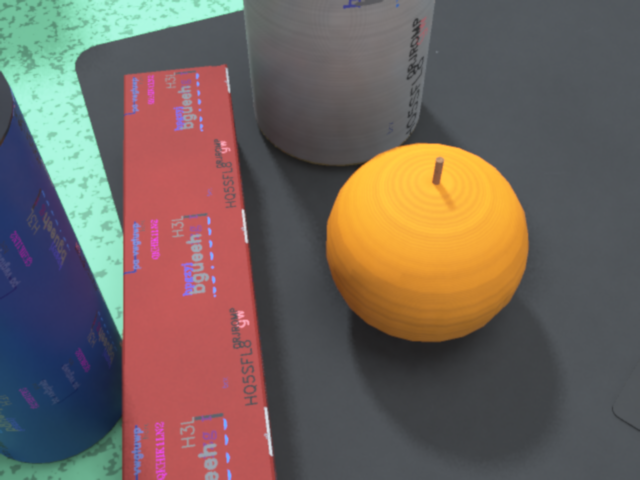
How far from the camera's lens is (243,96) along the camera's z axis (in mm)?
348

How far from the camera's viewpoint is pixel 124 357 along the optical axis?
0.725 feet

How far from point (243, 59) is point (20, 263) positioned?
0.213 metres

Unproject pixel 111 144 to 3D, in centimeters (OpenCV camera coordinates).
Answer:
(-9.1, -4.2, 33.1)

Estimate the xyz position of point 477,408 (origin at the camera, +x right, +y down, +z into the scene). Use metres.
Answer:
(0.053, 0.057, 0.257)

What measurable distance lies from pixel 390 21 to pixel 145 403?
151 mm

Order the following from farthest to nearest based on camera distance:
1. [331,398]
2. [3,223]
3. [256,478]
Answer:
[331,398] > [256,478] > [3,223]

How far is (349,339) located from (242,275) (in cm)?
5.5

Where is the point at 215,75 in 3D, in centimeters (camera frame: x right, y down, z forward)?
(-4.0, -6.4, 29.3)

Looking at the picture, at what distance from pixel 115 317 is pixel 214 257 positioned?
6.2 centimetres

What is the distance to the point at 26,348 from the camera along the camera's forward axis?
19.3cm

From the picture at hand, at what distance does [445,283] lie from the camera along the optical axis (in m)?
0.228

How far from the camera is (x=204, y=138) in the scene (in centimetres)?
27.3

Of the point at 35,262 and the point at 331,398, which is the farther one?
the point at 331,398

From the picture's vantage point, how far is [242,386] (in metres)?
0.215

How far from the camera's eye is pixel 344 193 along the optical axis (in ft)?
0.820

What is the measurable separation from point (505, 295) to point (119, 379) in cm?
12.7

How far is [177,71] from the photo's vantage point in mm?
295

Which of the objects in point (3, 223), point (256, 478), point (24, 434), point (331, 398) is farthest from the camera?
point (331, 398)

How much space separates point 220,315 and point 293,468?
2.26 inches

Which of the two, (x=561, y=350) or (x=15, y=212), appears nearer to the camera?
(x=15, y=212)

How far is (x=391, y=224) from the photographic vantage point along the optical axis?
0.230m

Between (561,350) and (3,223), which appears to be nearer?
(3,223)
